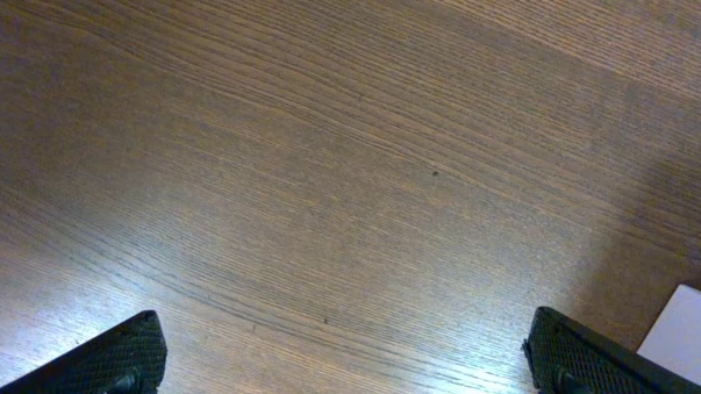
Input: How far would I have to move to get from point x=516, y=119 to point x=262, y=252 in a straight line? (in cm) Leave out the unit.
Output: 20.8
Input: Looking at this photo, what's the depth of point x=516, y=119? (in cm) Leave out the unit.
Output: 25.9
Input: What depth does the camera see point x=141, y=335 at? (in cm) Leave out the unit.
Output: 8.5
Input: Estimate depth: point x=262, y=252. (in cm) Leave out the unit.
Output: 28.8
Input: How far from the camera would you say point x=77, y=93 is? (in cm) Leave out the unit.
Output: 27.0
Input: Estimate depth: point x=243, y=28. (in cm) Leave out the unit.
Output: 25.6
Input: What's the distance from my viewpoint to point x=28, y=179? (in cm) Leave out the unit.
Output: 28.5
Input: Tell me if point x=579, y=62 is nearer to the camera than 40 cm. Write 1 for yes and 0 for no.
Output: 1
